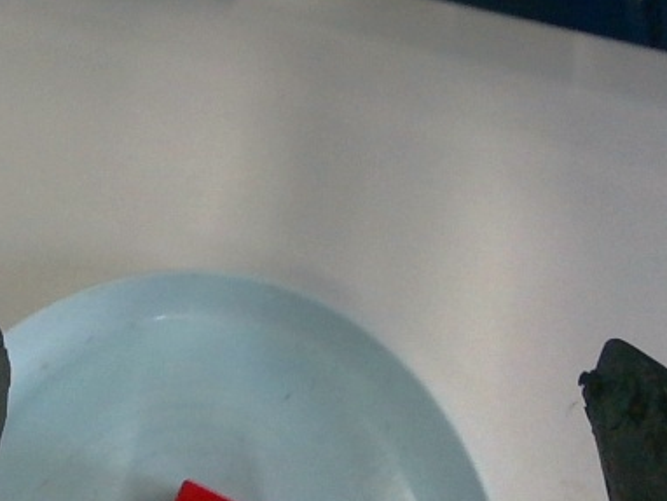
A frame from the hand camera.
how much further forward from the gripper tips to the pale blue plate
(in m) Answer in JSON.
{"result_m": 0.097}
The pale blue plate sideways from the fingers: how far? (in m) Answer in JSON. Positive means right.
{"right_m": -0.038}
